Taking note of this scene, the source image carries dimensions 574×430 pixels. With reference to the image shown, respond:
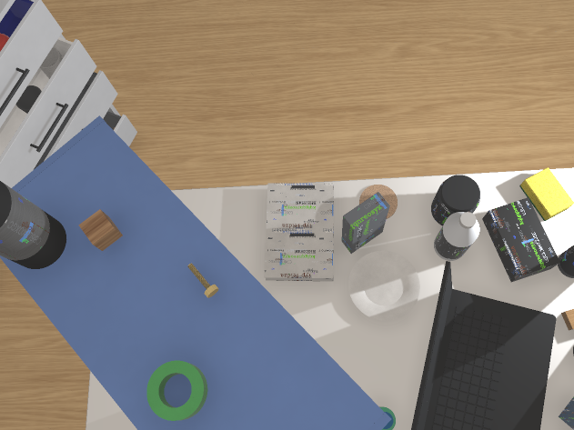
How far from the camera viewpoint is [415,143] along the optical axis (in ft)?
7.259

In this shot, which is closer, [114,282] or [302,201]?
[114,282]

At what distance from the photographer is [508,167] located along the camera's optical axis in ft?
7.067

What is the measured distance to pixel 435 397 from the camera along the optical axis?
1.190m

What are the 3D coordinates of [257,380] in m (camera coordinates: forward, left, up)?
(0.573, 0.029, -0.162)

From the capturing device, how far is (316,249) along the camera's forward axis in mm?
1288

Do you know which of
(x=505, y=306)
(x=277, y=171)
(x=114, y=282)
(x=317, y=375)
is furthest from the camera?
(x=277, y=171)

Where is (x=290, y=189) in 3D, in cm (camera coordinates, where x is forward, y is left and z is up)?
(133.7, -0.8, 5.8)

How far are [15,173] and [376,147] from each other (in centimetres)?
125.2

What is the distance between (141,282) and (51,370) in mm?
1648

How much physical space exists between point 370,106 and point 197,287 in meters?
1.791

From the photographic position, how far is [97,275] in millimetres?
619

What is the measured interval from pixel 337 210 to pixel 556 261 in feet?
1.555

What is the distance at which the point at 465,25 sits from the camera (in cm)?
235.9

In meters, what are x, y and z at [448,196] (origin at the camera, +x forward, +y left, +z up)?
(1.215, -0.336, 0.038)

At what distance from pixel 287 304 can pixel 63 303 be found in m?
0.721

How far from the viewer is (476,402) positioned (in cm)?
118.2

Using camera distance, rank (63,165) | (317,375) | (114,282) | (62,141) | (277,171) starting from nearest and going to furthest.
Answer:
(317,375) < (114,282) < (63,165) < (62,141) < (277,171)

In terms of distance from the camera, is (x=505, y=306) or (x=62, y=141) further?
(x=62, y=141)

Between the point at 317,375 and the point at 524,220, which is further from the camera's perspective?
the point at 524,220

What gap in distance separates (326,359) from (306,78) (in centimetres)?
189.3

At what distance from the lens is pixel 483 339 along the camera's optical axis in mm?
1219

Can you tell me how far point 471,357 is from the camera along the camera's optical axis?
1209mm
